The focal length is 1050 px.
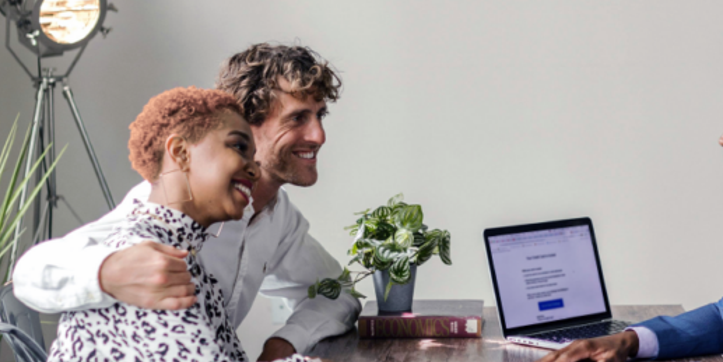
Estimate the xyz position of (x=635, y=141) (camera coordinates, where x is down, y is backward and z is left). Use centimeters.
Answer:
(-15, -384, -102)

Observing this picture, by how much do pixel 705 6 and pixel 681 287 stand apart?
106 centimetres

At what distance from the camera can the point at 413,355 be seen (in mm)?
2134

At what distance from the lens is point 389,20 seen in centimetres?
389

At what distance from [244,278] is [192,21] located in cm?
176

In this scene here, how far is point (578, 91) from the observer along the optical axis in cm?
385

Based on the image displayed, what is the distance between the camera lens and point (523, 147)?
3.88 meters

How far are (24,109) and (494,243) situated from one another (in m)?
2.25

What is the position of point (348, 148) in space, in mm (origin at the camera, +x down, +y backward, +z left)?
(-118, -3938, 43)

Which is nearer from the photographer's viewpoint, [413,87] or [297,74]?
[297,74]

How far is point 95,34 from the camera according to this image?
3732 mm

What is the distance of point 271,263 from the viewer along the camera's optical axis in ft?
8.15

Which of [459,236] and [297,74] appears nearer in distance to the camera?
[297,74]

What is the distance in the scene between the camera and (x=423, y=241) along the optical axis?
2.43m

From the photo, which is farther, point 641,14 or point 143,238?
point 641,14

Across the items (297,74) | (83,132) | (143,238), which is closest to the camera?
(143,238)

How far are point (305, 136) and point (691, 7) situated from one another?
6.46 ft

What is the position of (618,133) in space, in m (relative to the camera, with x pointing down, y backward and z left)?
(-0.18, -3.85, -0.96)

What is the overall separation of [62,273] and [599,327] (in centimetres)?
122

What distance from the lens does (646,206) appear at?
12.7 ft

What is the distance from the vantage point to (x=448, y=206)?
12.9 feet

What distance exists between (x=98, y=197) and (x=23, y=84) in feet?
1.58

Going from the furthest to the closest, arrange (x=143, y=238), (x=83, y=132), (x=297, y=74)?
(x=83, y=132)
(x=297, y=74)
(x=143, y=238)
